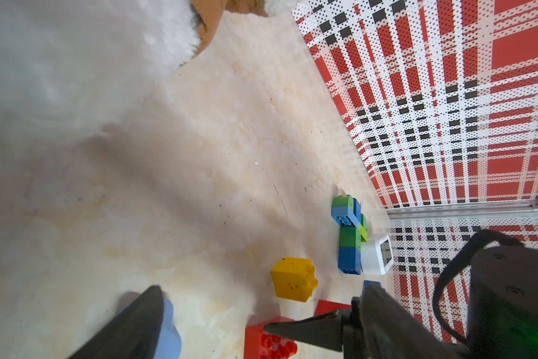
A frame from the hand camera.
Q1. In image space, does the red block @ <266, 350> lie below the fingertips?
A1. yes

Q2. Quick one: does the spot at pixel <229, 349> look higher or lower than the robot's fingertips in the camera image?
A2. lower

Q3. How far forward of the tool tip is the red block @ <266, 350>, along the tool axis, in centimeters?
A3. roughly 5.5 cm

